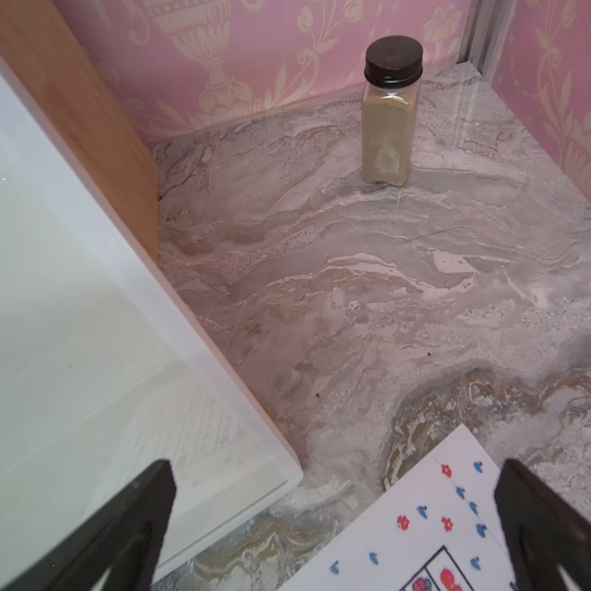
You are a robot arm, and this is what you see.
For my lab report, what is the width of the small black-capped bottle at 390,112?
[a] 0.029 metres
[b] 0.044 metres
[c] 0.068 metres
b
